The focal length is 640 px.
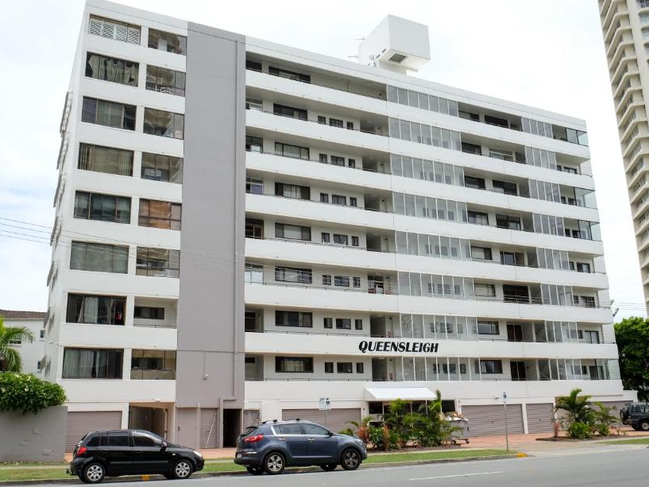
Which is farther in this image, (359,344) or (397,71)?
(397,71)

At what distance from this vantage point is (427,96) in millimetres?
49530

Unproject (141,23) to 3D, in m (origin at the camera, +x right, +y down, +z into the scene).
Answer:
(-11.30, -13.61, 39.54)

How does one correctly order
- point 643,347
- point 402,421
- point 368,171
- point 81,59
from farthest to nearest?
point 643,347
point 368,171
point 81,59
point 402,421

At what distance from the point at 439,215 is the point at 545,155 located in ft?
43.0

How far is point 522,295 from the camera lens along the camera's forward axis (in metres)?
50.6

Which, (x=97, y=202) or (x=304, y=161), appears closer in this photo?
(x=97, y=202)

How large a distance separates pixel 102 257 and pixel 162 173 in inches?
249

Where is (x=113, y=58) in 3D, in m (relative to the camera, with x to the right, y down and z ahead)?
(-12.68, -11.11, 38.32)

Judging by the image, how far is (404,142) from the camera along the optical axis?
1858 inches

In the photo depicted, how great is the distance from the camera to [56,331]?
112 feet

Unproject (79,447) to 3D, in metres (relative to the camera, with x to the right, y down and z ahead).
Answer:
(-7.34, 6.11, 19.07)

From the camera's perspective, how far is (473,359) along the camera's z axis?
45589 mm

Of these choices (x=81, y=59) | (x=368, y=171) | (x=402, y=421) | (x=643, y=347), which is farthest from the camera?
(x=643, y=347)

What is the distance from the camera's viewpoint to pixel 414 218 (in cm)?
4589

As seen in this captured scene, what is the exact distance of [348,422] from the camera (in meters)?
37.2

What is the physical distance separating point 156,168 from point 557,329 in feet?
105

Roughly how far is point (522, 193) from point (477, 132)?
22.3 feet

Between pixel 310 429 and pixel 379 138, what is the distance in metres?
28.6

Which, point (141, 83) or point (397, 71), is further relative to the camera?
point (397, 71)

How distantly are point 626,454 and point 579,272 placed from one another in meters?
29.0

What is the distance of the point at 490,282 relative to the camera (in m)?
49.4

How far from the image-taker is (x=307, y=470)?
70.5 feet
